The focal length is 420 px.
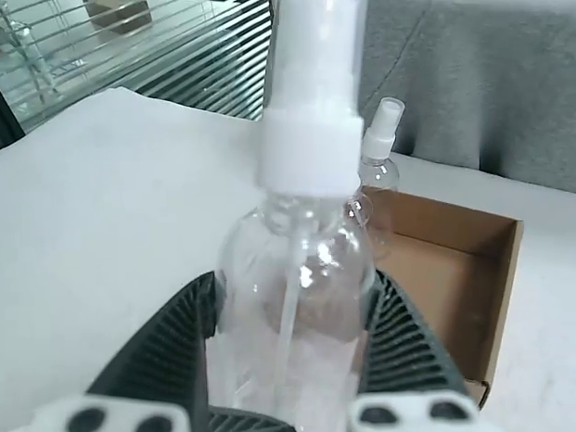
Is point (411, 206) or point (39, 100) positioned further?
point (39, 100)

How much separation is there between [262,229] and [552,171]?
1.469ft

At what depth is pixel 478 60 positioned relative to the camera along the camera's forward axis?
39.3 cm

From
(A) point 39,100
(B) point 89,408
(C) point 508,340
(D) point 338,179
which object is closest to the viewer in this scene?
(B) point 89,408

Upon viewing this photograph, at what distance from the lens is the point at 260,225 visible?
0.374ft

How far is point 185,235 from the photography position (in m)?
0.45

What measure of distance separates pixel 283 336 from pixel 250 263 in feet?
0.07

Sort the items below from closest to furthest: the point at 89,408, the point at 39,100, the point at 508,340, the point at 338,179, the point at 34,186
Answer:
the point at 89,408 < the point at 338,179 < the point at 508,340 < the point at 34,186 < the point at 39,100

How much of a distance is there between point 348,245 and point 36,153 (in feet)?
2.05

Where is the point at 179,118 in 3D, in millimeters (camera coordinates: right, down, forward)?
(-165, -148, 636)

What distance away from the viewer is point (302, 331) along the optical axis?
4.58 inches

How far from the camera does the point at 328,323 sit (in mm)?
117

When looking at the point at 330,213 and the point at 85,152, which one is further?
the point at 85,152

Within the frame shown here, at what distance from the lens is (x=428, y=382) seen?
0.285 ft

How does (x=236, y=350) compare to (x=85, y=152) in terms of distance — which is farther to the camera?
(x=85, y=152)

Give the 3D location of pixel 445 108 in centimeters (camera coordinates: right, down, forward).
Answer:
(16.4, -11.1, 44.2)

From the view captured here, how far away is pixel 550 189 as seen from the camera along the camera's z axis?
18.55 inches

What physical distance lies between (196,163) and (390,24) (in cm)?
28.2

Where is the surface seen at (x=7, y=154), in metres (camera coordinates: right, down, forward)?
(-0.410, -0.090, 0.612)

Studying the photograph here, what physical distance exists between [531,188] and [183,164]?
416 mm

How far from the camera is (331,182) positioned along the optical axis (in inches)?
4.04

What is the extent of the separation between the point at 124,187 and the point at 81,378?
0.820 feet

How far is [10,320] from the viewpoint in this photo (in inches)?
15.11
